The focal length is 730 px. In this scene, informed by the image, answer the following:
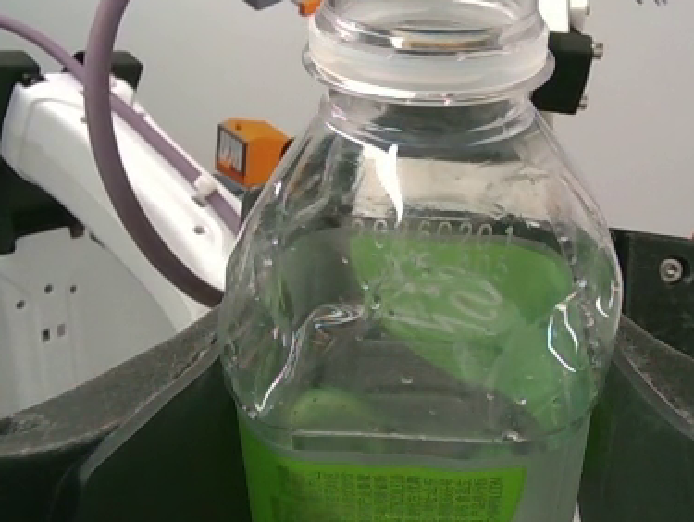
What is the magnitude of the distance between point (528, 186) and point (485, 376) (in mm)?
26

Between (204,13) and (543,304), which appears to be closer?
(543,304)

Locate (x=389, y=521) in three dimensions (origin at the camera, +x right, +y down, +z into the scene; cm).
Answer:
(0.6, 3.4, 9.9)

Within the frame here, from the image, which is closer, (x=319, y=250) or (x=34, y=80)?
(x=319, y=250)

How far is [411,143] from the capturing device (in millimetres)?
99

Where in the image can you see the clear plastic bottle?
[424,317]

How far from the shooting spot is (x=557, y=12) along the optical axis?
0.198m

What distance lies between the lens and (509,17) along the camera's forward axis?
0.096 meters

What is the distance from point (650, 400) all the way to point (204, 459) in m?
0.056

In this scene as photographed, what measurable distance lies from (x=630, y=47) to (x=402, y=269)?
2.485ft

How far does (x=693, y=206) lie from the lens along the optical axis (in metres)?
0.830

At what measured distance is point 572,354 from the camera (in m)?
0.097

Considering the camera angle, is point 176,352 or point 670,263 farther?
point 670,263

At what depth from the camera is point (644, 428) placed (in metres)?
0.083

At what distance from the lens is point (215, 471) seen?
0.102 m

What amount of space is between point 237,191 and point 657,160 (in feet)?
1.567

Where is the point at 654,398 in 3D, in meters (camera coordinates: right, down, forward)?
(0.037, 0.016, 0.085)

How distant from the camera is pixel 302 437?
9.7 cm
